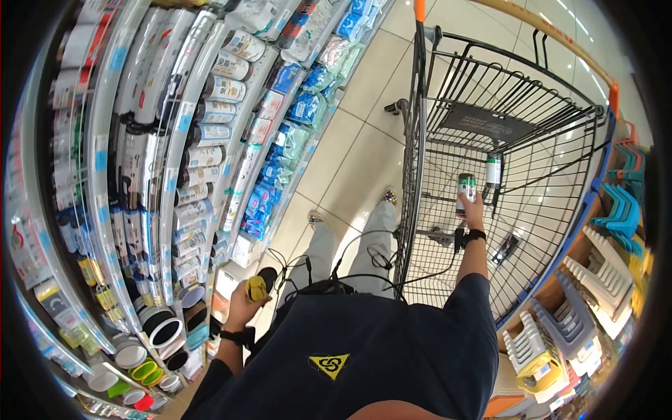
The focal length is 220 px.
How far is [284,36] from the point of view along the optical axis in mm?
633

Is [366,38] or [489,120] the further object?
[366,38]

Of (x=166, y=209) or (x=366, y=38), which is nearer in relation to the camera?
(x=166, y=209)

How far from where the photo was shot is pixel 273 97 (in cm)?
78.6

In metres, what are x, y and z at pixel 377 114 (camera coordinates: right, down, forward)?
(0.255, -0.483, 1.116)

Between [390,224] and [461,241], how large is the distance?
2.170ft

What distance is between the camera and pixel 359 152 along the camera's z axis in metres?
1.20

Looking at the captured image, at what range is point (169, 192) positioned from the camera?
0.51 metres

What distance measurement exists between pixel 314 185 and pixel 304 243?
38.9 cm

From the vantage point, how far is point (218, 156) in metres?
0.67

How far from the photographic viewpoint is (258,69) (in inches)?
23.42

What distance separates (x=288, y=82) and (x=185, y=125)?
0.50 meters

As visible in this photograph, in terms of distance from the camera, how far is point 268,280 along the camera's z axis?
0.61m

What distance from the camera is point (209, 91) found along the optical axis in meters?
0.48

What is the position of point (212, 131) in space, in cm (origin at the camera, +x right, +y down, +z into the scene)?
(-38.8, -22.3, 59.5)

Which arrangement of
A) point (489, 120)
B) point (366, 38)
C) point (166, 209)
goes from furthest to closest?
point (366, 38), point (166, 209), point (489, 120)

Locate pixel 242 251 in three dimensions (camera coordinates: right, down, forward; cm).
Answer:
(-55.9, 31.5, 123.6)

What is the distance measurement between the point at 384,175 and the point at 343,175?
0.816 ft

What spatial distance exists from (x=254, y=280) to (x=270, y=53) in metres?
0.70

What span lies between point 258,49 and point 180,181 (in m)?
0.50

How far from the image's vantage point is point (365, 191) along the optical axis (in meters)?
1.22

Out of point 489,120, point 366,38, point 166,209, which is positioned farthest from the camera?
point 366,38
